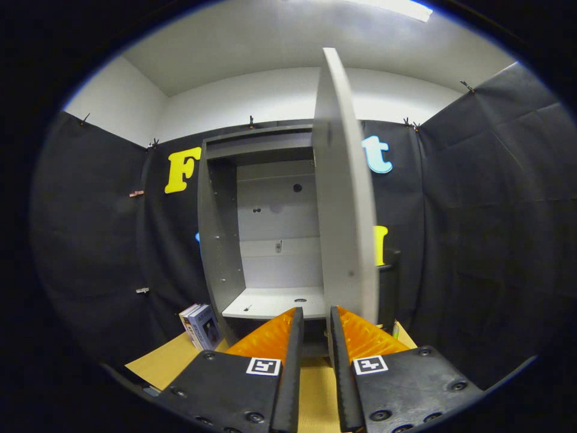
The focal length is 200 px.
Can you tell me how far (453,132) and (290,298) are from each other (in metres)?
1.25

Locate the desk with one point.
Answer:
[168,361]

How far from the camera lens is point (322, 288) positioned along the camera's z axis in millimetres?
716

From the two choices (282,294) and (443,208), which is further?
(443,208)

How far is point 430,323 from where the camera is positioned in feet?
2.79

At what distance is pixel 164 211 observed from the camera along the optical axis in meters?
0.92

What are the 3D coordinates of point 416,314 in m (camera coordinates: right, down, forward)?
(0.873, 0.791, 0.999)

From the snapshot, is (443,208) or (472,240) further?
(443,208)

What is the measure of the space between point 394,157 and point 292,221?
818 mm

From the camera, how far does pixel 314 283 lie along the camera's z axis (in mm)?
781

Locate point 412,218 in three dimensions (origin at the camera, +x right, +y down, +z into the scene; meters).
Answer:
(0.746, 0.004, 1.025)

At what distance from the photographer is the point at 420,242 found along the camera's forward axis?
1.01 m

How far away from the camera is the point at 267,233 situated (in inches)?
32.25

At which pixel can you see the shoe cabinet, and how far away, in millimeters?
[220, 240], 633 millimeters

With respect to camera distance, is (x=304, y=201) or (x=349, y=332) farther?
(x=304, y=201)

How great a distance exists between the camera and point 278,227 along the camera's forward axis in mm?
817

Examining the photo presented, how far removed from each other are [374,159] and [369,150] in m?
0.07

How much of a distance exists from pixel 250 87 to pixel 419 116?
1.23 meters

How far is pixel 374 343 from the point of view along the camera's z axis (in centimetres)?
7.2
